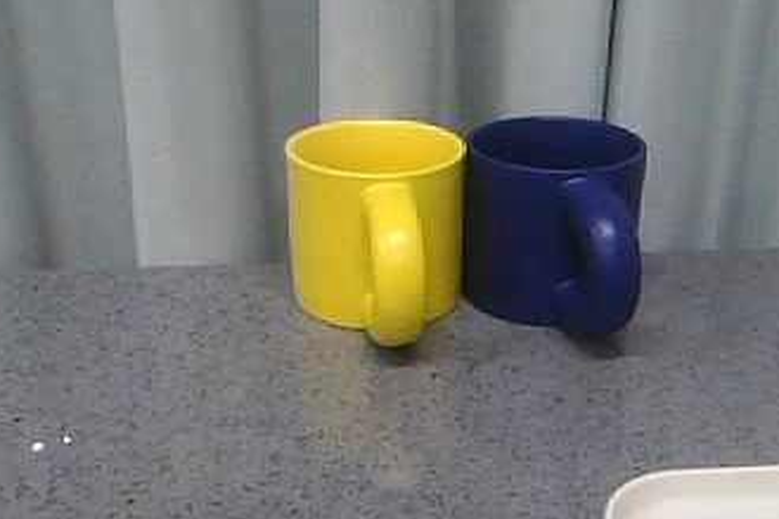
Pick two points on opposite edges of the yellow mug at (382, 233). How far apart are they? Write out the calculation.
Actual size ≈ 8.3 cm
Opposite edges: (292, 233), (460, 233)
Size in pixels = 460 − 292 = 168 px
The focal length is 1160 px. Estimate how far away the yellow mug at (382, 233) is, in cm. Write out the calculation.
Depth = focal length × actual size ÷ size in pixels = 1160 × 8.3 ÷ 168 = 57.3 cm
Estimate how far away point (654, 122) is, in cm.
62.1
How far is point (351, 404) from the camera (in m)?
0.513
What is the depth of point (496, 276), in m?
0.580
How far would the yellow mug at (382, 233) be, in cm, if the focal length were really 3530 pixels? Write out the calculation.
Depth = focal length × actual size ÷ size in pixels = 3530 × 8.3 ÷ 168 = 174.4 cm
